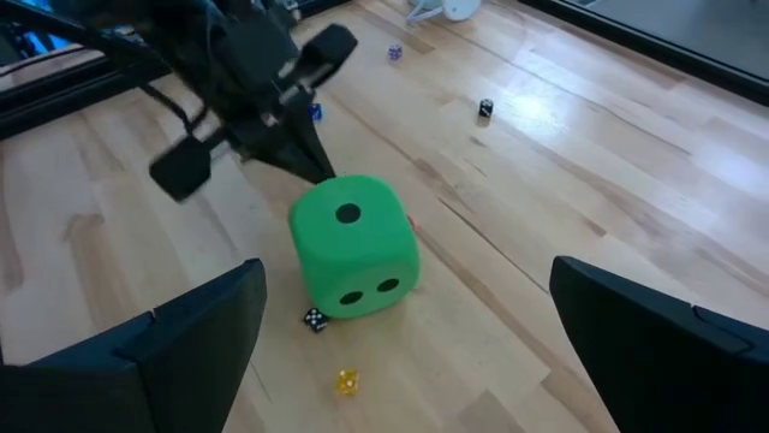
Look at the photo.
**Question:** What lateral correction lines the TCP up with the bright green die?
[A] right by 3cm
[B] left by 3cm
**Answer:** B

